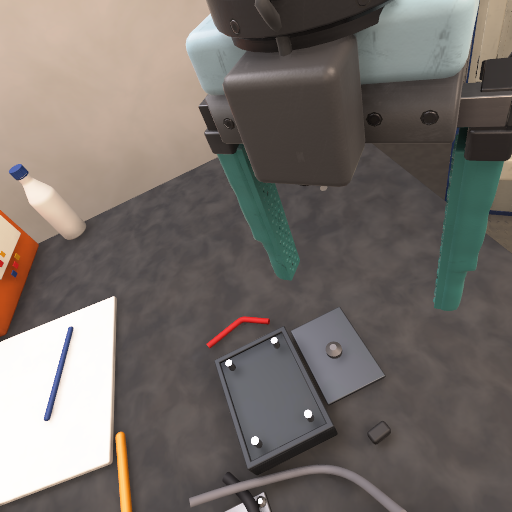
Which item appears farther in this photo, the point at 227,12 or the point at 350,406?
the point at 350,406

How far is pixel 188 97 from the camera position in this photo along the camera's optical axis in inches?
68.43

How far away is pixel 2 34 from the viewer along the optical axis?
4.465ft

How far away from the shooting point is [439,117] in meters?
0.101

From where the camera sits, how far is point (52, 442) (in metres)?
0.577

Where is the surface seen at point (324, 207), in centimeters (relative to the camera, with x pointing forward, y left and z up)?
(75.0, -14.1, 10.0)

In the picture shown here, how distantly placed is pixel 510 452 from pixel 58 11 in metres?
1.819

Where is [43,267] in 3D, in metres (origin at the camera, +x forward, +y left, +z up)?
(0.901, 0.527, -0.029)

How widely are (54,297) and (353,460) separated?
69.9cm

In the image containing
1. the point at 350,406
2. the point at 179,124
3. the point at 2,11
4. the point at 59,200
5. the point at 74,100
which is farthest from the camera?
the point at 179,124

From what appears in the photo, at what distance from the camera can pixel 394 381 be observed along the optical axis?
499mm

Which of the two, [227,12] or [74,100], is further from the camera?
[74,100]

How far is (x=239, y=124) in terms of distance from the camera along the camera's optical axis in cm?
10.3

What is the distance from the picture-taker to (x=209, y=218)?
83.5cm

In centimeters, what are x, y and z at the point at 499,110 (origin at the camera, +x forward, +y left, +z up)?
(10.1, -6.8, 4.1)

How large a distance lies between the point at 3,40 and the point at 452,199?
1795 millimetres

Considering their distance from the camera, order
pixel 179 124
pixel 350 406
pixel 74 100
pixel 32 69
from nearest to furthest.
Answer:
pixel 350 406 < pixel 32 69 < pixel 74 100 < pixel 179 124

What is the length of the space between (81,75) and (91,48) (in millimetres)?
118

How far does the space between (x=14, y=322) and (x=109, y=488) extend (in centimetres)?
46.9

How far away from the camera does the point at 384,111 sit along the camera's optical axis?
4.18 inches

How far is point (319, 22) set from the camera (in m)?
0.084

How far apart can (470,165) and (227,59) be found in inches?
3.36

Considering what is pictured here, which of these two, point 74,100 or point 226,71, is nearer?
point 226,71
